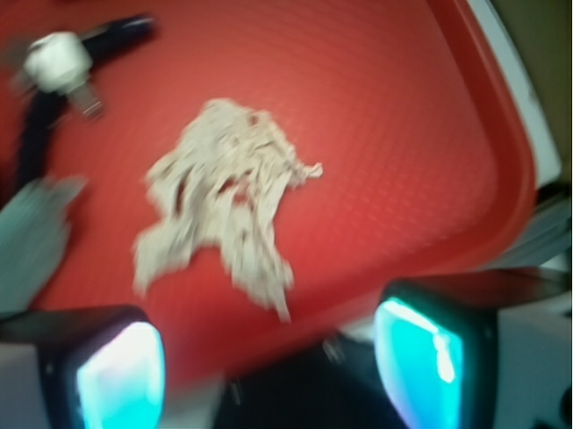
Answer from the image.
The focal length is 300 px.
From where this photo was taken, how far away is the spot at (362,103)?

Depth: 19.9cm.

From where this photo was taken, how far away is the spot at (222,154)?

Depth: 19.7cm.

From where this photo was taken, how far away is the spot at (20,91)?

Depth: 19.5cm.

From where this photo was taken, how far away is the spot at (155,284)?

Depth: 19.7cm.

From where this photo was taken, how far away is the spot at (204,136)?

Depth: 19.7cm.

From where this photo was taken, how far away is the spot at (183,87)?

Depth: 19.8cm.

